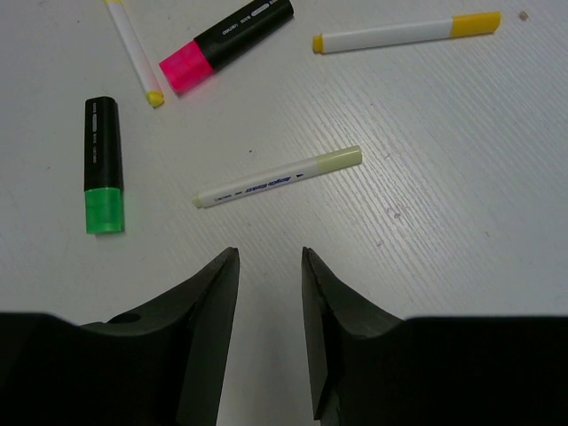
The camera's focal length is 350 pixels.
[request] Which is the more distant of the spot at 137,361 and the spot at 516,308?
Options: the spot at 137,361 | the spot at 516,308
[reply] the spot at 516,308
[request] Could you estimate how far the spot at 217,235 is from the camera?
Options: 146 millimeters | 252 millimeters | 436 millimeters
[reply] 252 millimeters
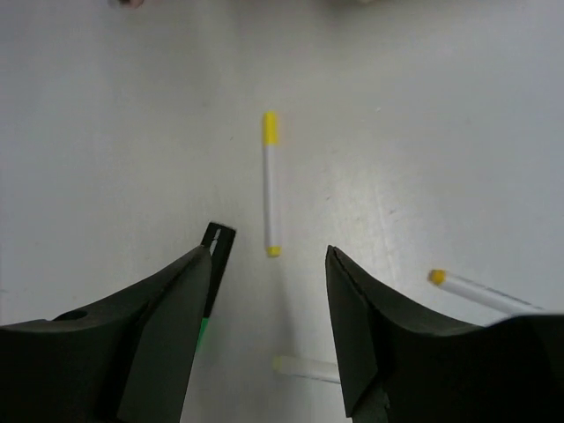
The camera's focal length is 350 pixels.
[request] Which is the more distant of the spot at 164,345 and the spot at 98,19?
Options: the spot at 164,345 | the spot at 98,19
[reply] the spot at 98,19
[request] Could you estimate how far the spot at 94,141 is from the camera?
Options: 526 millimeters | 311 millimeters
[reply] 311 millimeters
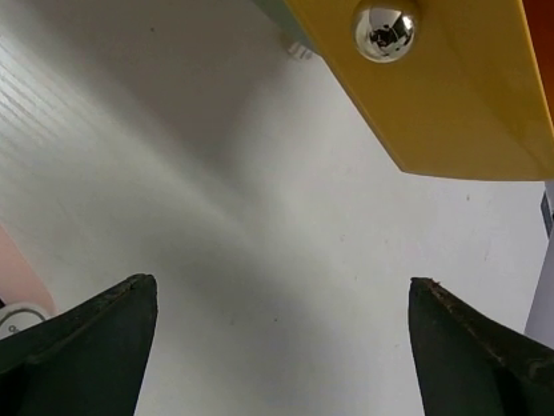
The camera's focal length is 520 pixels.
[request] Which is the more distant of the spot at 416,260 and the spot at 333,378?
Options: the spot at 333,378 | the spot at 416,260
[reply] the spot at 416,260
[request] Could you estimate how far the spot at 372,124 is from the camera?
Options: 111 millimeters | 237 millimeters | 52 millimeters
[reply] 237 millimeters
